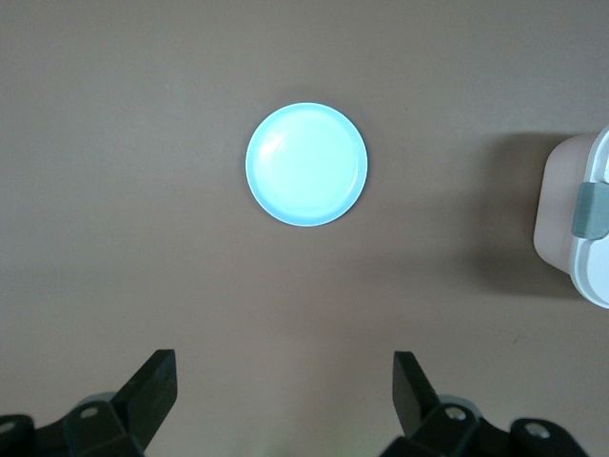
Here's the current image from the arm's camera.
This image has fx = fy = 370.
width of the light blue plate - 18.4cm
